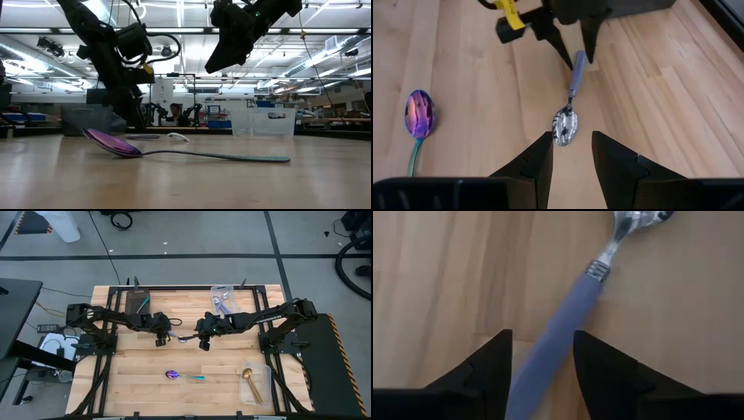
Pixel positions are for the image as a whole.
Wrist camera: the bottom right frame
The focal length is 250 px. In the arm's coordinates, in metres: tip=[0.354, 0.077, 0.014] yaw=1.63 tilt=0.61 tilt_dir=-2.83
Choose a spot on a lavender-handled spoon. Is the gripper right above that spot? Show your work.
Lavender-handled spoon: at (584, 305)
Going straight down, the gripper lands at: (550, 346)
Gap right in the picture ≈ 0.017 m
Gap up in the picture ≈ 0.020 m
Picture right, in the arm's axes = (cos(yaw), sin(yaw)) = (cos(1.63), sin(1.63)) = (-0.059, 0.998)
Picture up, in the arm's axes = (-sin(yaw), cos(yaw)) = (-0.998, -0.059)
Move = gap right · picture right + gap up · picture up = 0.017 · (-0.059, 0.998) + 0.020 · (-0.998, -0.059) = (-0.021, 0.016) m
Target = tip + move = (0.354, 0.077) + (-0.021, 0.016) = (0.333, 0.093) m
Distance to move = √((-0.021)² + 0.016²) = 0.026 m
Lined up (within 0.02 m)? 0.026 ≥ 0.02, so no
